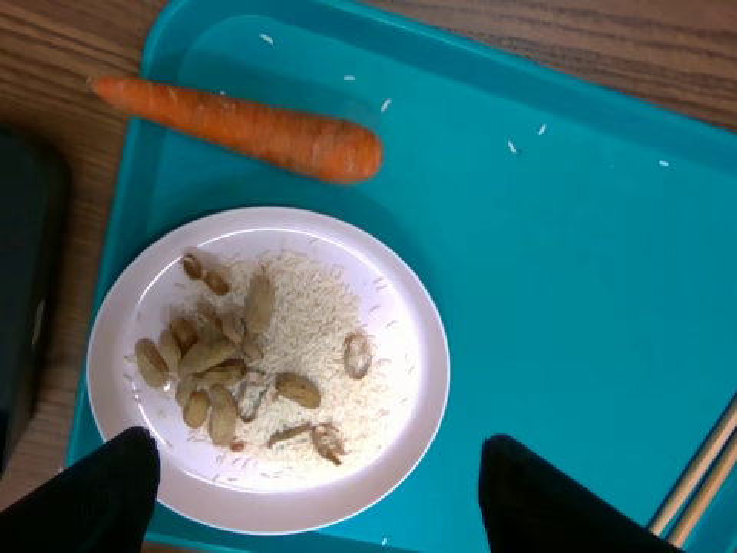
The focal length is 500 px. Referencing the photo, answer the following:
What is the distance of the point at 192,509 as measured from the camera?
0.893ft

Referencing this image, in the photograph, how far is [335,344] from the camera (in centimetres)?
26.3

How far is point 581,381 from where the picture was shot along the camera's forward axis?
0.31 metres

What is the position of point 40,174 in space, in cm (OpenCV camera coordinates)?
(-14.7, -4.6, 21.0)

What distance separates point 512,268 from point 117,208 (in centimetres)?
20.5

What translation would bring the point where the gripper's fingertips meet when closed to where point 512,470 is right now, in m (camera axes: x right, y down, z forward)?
(0.033, -0.002, -0.011)

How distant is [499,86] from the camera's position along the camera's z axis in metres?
0.25

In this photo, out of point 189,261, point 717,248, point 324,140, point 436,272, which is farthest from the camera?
point 717,248

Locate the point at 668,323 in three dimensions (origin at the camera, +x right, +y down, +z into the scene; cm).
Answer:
(17.3, 2.7, 30.5)

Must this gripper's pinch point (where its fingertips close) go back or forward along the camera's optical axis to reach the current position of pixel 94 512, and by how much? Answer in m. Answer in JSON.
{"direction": "back", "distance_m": 0.028}

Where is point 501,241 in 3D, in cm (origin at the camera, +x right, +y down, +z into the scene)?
(7.0, -1.8, 27.4)

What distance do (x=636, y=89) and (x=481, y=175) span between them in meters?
0.09

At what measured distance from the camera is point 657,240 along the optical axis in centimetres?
28.9

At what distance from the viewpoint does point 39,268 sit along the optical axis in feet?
0.71

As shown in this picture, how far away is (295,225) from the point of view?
245 millimetres

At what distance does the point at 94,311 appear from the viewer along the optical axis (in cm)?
23.3

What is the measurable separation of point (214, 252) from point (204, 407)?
0.273 ft

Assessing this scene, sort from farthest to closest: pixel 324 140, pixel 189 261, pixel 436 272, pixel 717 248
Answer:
pixel 717 248, pixel 436 272, pixel 189 261, pixel 324 140

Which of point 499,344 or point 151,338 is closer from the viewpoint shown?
point 151,338

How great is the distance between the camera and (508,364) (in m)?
0.30

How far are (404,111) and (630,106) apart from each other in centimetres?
11.0

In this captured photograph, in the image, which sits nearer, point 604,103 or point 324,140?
point 324,140

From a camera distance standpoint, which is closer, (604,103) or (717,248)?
(604,103)

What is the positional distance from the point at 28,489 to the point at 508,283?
0.986 ft

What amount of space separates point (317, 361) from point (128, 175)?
13.1cm

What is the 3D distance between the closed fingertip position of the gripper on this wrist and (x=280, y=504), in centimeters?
21.8

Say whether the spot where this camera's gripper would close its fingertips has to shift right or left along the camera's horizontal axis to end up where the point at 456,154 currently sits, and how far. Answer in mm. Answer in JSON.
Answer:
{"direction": "right", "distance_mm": 54}
